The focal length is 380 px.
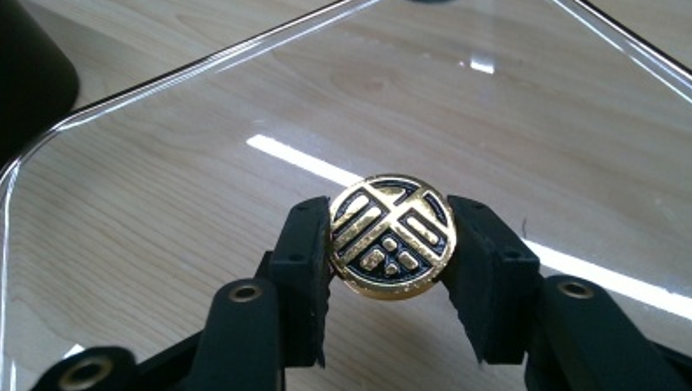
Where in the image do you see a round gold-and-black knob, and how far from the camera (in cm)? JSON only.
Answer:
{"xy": [390, 234], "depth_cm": 9.2}

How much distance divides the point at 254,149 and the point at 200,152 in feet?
0.084

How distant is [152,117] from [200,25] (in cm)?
7.3

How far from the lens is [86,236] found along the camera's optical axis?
16.0cm

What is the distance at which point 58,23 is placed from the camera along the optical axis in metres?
0.239

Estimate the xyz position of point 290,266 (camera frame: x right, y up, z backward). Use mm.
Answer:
(-10, -13, -72)

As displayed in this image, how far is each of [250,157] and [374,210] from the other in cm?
9.7

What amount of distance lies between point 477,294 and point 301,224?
0.041m

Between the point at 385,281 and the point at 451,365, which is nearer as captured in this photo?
the point at 385,281

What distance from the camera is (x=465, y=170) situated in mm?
164

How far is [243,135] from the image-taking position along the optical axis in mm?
182

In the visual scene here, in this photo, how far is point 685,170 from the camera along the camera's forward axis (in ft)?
0.518

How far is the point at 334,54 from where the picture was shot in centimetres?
20.7

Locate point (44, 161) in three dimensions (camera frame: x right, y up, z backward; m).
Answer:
(-0.144, 0.016, -0.183)

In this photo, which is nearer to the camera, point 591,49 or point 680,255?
point 680,255

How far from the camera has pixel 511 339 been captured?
0.242 feet

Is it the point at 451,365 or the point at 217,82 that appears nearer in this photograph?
the point at 451,365

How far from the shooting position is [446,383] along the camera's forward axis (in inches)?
4.83
